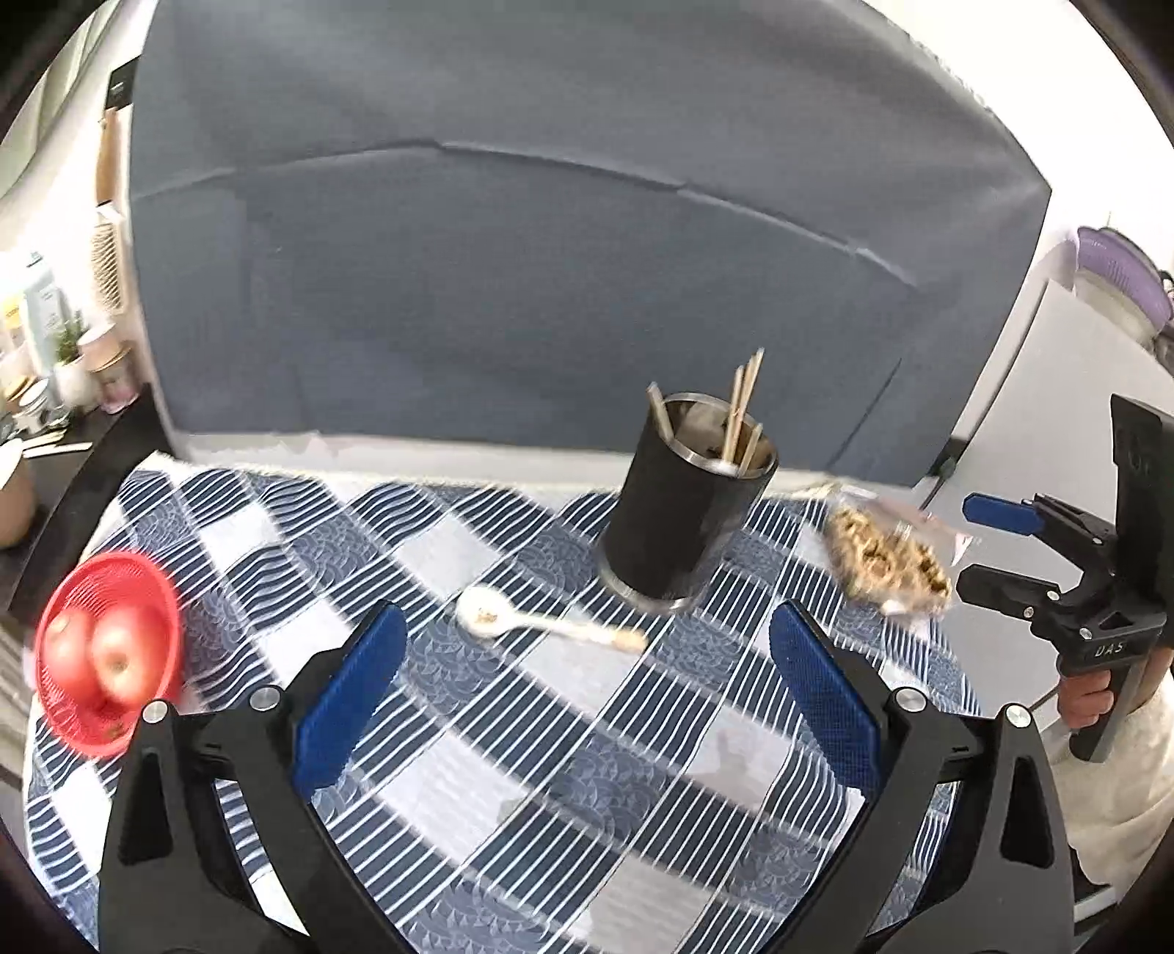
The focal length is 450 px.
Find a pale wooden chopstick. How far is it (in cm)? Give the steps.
Location: (662, 425)
Edges: (651, 382), (669, 442)
Size in the image = √((669 - 651)² + (442 - 382)²) = 63 px
Physical size ≈ 4.3 cm
Distance = focal length · physical size / size in the image = 450 · 4.3 / 63 = 30.7 cm
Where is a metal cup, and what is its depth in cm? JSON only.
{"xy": [682, 505], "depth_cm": 31.1}
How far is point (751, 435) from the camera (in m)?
0.35
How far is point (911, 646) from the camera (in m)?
0.40
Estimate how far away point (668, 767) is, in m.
0.27
